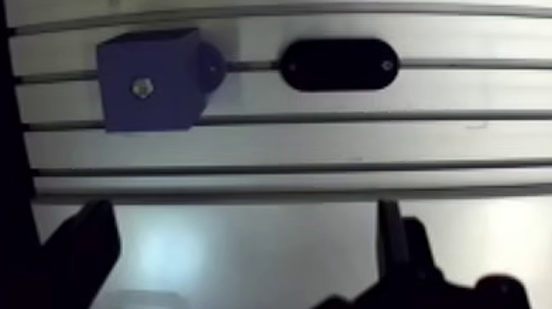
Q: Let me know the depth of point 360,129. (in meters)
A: 0.497m
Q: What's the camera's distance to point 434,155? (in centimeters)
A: 50.0cm
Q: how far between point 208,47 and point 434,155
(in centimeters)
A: 23.3cm
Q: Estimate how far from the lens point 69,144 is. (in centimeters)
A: 52.8cm
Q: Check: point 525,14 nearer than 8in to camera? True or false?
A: false
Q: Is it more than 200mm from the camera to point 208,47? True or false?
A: true
